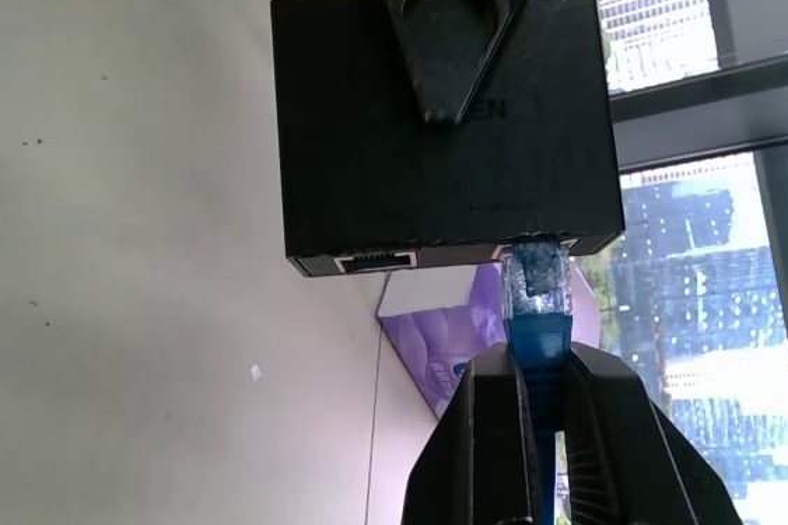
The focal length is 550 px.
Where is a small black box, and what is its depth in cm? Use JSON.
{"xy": [387, 189], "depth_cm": 9.0}
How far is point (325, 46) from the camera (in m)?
0.091
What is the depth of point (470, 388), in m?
0.081
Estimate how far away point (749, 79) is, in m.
0.907
